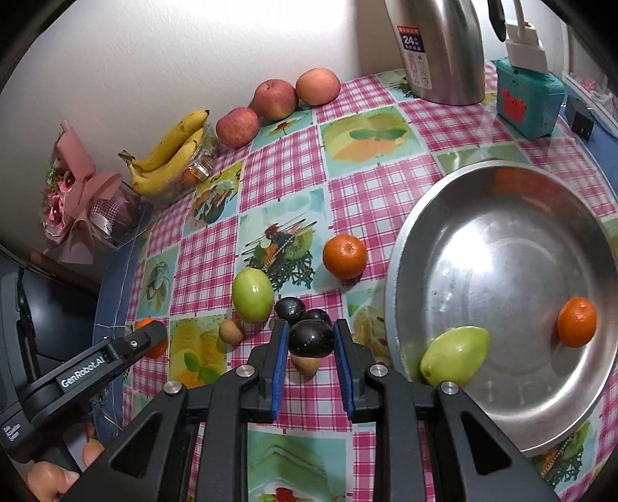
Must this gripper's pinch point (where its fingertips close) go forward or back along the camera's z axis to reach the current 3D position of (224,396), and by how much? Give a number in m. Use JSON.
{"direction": "back", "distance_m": 0.068}

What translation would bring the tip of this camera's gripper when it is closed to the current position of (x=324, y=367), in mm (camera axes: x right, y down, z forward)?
(12, 47, 53)

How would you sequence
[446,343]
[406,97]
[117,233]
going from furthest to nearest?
[117,233], [406,97], [446,343]

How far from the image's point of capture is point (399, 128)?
239mm

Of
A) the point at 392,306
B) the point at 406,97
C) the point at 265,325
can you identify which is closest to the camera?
the point at 392,306

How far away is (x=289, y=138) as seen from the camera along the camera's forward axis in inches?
12.46

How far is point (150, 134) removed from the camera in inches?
15.18

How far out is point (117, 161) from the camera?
412 millimetres

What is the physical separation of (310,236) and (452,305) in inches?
5.78

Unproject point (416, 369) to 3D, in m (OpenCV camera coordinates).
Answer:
(0.070, 0.068, 0.133)

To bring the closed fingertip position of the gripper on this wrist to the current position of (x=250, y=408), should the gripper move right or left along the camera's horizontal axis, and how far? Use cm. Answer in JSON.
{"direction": "left", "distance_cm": 1.9}

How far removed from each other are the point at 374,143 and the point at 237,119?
23.2cm

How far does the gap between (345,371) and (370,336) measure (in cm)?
10.7

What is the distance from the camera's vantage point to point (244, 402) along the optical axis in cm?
6.4

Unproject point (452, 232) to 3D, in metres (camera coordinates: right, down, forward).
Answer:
(0.121, -0.028, 0.171)

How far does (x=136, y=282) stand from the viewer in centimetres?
37.4

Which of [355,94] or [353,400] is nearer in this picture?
[353,400]

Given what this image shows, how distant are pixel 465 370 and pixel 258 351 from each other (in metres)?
0.120

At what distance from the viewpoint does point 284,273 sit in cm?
23.3

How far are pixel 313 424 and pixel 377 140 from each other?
0.991 ft

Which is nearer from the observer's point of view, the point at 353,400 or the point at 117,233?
the point at 353,400

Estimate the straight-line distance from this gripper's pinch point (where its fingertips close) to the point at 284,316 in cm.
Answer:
6.9

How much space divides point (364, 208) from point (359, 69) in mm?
313

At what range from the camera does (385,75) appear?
0.301 m

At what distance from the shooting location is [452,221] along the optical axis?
17.0 cm

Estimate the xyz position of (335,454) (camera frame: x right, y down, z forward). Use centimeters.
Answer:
(2.2, 15.3, 14.6)

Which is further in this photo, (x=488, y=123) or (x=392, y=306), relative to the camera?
(x=488, y=123)
